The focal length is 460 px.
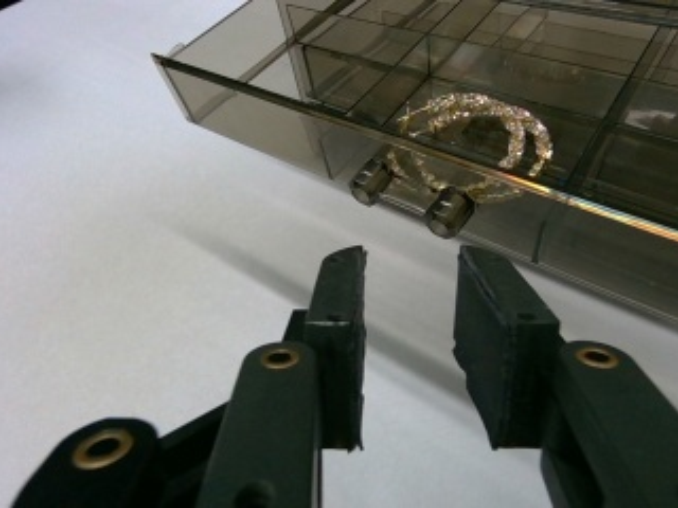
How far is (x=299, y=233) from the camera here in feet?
0.78

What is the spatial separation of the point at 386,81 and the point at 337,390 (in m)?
0.16

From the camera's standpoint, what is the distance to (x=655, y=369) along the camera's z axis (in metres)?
0.16

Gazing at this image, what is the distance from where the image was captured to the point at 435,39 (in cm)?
17.9

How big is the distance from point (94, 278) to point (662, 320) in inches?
10.37

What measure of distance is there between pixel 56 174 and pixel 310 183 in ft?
0.57

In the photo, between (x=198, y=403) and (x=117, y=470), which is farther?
(x=198, y=403)

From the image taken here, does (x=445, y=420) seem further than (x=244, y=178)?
No

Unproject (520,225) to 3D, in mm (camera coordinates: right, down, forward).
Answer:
(43, -7, 107)

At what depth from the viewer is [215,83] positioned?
6.14 inches

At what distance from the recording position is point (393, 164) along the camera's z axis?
128 mm

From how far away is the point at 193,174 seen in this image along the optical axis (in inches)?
11.18

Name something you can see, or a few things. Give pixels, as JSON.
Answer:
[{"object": "smoked clear-plastic drawer box", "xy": [244, 100]}]

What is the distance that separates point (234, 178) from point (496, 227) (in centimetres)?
19.0

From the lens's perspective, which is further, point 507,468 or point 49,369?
point 49,369

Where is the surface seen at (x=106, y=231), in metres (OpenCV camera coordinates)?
(-0.128, -0.012, 0.265)

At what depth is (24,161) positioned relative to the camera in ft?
1.06

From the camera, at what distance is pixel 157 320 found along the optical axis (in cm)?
22.0
